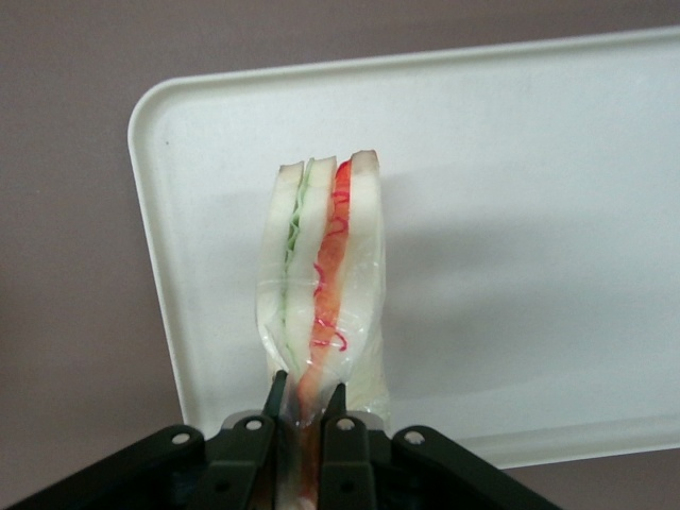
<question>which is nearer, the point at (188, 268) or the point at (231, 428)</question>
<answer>The point at (231, 428) is closer to the camera.</answer>
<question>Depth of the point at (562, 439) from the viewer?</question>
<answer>Approximately 0.288m.</answer>
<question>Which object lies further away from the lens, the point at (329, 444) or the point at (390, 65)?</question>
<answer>I'd go with the point at (390, 65).</answer>
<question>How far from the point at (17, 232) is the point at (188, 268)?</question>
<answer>Roughly 0.106m.</answer>
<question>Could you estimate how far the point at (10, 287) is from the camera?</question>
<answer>It's roughly 0.256m from the lens.</answer>
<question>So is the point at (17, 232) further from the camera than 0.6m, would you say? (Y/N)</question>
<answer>N.</answer>
